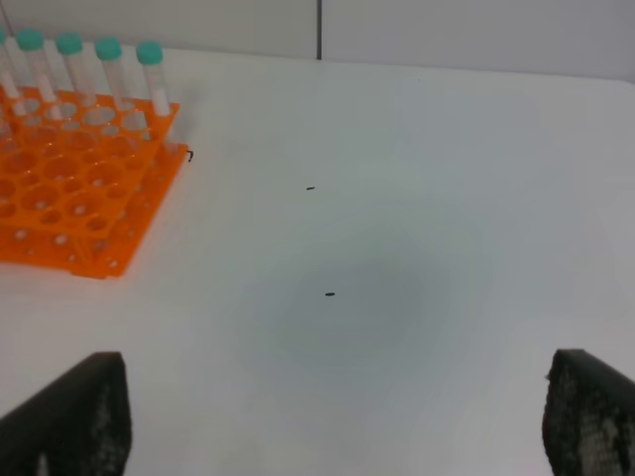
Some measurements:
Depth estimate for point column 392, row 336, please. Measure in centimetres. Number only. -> 44.5
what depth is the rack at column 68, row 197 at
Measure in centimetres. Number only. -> 47.3
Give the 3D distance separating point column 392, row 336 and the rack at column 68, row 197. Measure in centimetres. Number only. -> 27.3
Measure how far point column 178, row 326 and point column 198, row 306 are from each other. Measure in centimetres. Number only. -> 2.3
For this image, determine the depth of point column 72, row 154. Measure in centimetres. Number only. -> 50.6
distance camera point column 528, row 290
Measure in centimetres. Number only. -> 47.3
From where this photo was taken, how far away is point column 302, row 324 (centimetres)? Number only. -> 45.4
